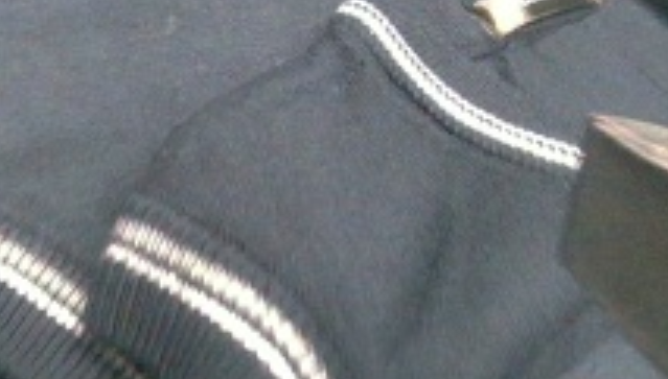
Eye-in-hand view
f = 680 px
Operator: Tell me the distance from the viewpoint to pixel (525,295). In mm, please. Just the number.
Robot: 170
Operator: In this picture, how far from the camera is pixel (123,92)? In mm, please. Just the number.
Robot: 171
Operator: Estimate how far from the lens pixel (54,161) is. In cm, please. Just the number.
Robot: 15.2
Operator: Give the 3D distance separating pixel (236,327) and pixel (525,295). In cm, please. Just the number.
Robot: 8.6
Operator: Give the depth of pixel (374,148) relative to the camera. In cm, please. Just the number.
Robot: 17.7
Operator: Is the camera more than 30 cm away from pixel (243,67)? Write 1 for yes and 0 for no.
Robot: 0
